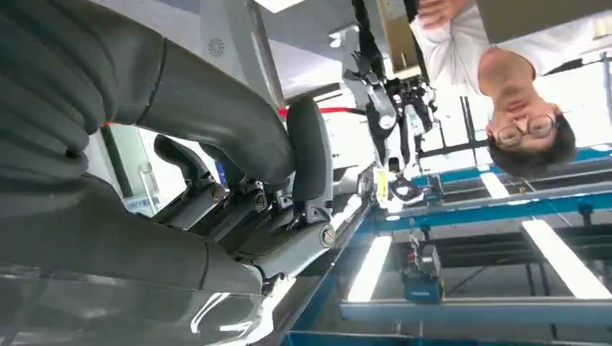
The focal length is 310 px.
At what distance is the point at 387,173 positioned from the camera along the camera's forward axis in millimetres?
2143

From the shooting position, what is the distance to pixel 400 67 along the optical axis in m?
2.63

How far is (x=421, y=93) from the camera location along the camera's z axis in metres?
4.41
